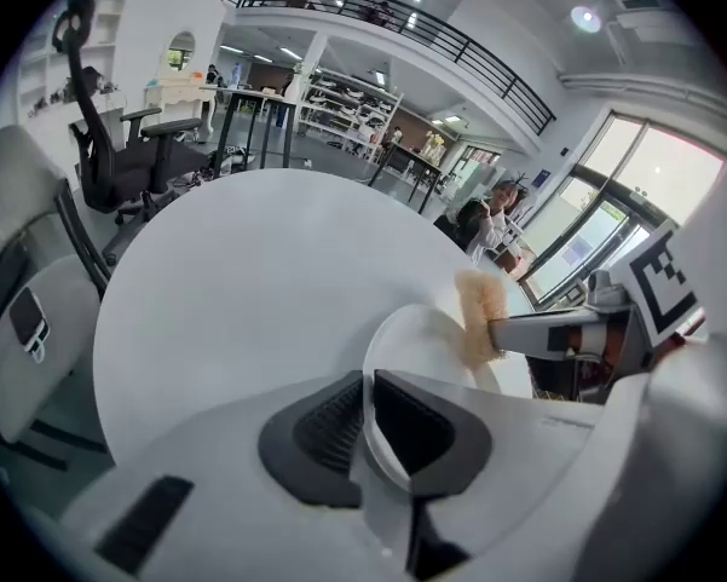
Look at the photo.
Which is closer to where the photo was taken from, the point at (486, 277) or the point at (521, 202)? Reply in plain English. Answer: Should be the point at (486, 277).
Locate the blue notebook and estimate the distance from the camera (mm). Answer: I don't see a blue notebook.
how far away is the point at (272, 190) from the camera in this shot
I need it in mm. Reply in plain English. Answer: Its depth is about 187 millimeters.
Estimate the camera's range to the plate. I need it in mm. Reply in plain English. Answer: About 156 millimeters from the camera.
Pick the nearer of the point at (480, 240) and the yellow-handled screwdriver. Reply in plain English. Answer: I don't see a yellow-handled screwdriver.
